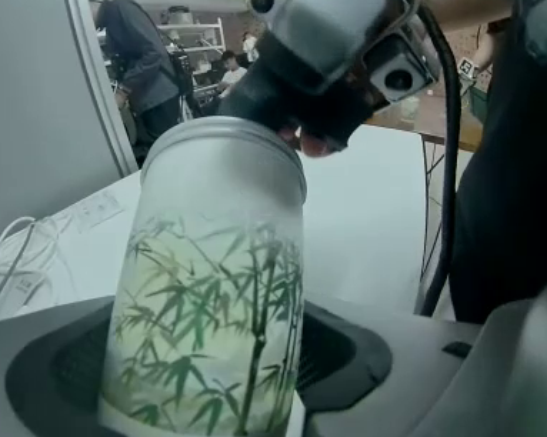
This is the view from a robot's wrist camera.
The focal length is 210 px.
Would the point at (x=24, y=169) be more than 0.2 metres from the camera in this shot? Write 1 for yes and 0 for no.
1
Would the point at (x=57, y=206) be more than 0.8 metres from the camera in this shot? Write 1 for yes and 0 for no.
0
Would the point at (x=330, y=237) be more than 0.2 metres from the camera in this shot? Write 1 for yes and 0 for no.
1
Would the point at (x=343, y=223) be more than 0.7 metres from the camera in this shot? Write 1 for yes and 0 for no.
0
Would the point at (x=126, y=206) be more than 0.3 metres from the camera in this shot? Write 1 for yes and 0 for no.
1
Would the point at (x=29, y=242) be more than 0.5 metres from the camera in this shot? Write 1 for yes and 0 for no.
0
